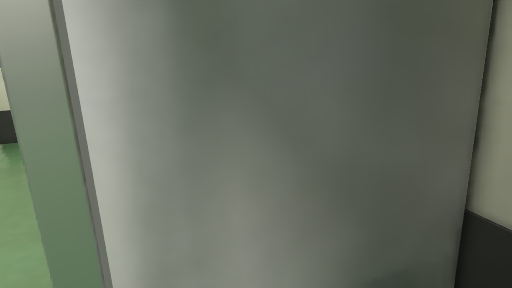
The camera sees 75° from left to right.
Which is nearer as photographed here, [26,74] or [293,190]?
[26,74]

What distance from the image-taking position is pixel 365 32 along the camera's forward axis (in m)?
0.506

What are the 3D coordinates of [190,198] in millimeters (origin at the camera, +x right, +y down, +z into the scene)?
(-93, 78, 478)

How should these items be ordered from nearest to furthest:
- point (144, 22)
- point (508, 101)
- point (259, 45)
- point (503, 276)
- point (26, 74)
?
point (26, 74), point (144, 22), point (259, 45), point (508, 101), point (503, 276)

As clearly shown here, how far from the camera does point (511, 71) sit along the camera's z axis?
0.570m

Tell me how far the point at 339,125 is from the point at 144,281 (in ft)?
1.226

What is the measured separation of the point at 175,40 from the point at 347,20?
0.250 m

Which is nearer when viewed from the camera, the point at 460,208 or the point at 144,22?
the point at 144,22

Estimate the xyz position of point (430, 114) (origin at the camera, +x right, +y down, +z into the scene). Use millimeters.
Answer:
(304, -51, 585)

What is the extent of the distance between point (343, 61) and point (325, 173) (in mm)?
177

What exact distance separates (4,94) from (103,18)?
247.9 centimetres

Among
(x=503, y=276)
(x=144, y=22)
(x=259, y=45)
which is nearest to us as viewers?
(x=144, y=22)

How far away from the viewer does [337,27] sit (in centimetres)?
48.9

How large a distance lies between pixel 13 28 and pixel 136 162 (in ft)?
0.839

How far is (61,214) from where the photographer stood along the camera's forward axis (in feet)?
0.784

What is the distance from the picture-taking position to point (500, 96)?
59.2 cm

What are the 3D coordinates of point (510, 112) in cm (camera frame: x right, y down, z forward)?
(43.9, -5.4, 58.0)

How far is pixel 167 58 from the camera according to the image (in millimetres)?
424

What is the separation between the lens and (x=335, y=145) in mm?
537

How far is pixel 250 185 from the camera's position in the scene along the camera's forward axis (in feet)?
1.655

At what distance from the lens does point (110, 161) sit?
1.414ft

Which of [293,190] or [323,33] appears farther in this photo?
[293,190]

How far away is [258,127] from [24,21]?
0.320m
